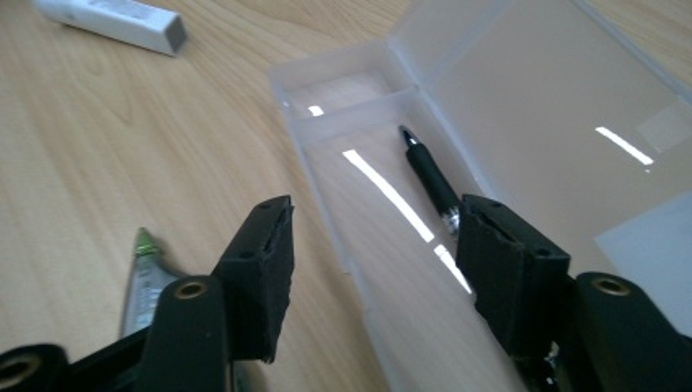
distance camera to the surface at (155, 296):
14.1 centimeters
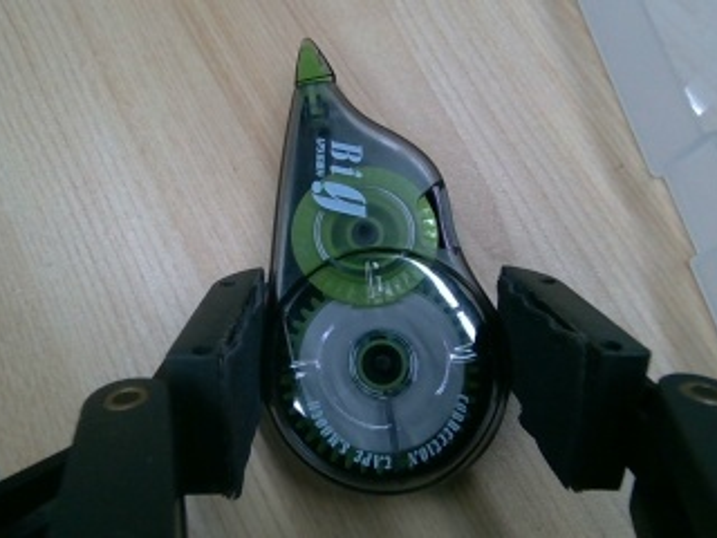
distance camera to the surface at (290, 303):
8.4 centimeters
